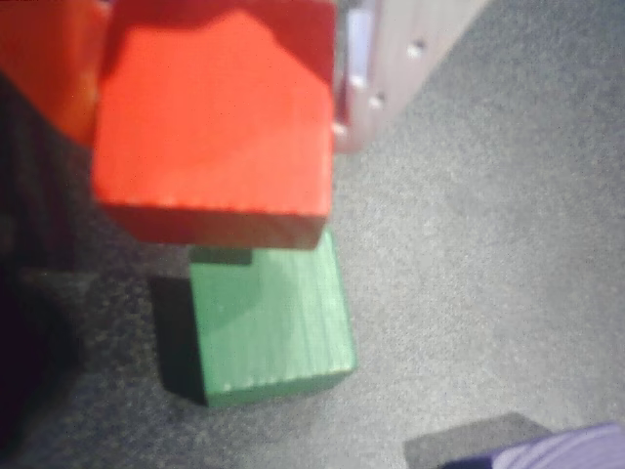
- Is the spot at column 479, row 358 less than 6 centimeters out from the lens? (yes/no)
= no
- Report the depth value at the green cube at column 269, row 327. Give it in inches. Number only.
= 3.1
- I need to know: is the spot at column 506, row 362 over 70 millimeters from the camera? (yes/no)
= yes
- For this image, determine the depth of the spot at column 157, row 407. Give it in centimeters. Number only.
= 9.2
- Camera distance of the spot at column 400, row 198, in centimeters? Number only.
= 10.5
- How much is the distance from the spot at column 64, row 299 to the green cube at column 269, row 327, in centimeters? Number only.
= 3.7
